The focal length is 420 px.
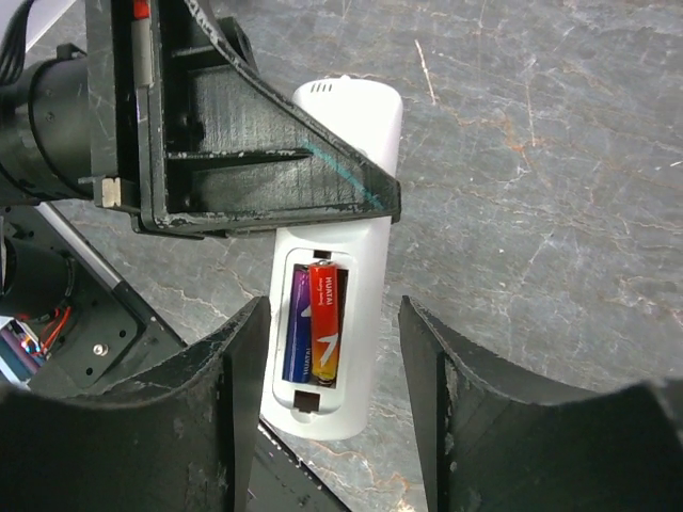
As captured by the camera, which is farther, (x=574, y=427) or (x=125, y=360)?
(x=125, y=360)

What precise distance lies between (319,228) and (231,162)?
0.04 metres

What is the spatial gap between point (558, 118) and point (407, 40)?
0.492 ft

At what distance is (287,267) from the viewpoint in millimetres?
160

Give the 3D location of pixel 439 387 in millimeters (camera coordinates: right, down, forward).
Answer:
(22, 29, 93)

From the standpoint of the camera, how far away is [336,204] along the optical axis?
14.6 centimetres

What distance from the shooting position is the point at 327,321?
0.15 meters

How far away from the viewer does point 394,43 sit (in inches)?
14.89

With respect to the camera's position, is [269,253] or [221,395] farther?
[269,253]

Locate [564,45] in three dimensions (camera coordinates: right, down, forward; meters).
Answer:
(0.191, -0.180, 0.351)

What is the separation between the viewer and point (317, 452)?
1.005ft

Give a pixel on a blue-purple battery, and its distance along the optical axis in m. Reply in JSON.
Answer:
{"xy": [298, 325], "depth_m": 0.155}

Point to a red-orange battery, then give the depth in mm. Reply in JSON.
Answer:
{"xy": [326, 320], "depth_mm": 152}

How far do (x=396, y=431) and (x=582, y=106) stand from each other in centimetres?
29.6

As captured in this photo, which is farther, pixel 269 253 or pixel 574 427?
pixel 269 253

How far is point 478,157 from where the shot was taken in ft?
1.11

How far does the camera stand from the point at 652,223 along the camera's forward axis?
12.07 inches

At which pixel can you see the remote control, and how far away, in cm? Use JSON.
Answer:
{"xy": [368, 256], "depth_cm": 15.6}

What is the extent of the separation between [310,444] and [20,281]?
25.0 cm

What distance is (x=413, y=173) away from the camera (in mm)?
346
